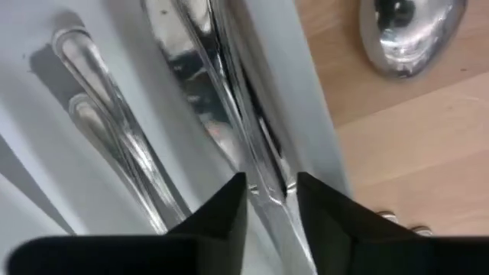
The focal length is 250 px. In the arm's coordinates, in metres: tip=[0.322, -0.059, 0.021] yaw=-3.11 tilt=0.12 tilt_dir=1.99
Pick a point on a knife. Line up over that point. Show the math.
Knife: pixel (260, 163)
Going straight down, the gripper lands at: (262, 153)
Gap right in the image ≈ -0.001 m
Gap up in the image ≈ -0.006 m
Image right, in the arm's axes = (cos(yaw), sin(yaw)) = (cos(-3.11), sin(-3.11)) = (-1.000, -0.032)
Image up, in the arm's axes = (-sin(yaw), cos(yaw)) = (0.032, -1.000)
Move = gap right × image right + gap up × image up = -0.001 × (-1.000, -0.032) + (-0.006) × (0.032, -1.000) = (0.001, 0.006) m
New position = tip + move = (0.322, -0.059) + (0.001, 0.006) = (0.323, -0.053) m
Length of the move = √(0.001² + 0.006²) = 0.006 m
Lined up already (within 0.02 m)? 0.006 < 0.02, so yes
